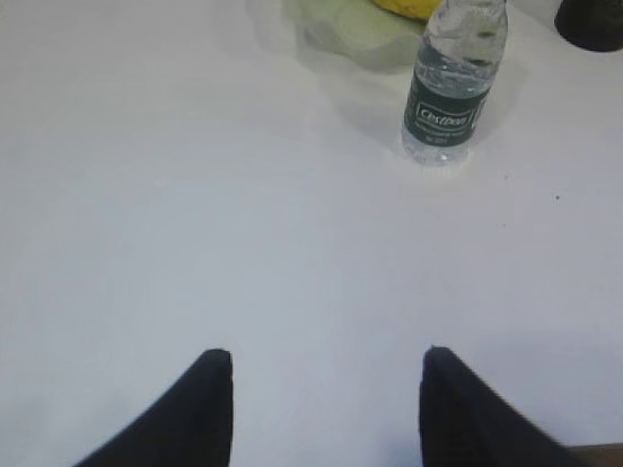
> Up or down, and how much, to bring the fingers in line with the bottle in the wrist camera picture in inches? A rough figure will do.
3 inches up.
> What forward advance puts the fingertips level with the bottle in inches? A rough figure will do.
12 inches.
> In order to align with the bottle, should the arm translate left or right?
Right.
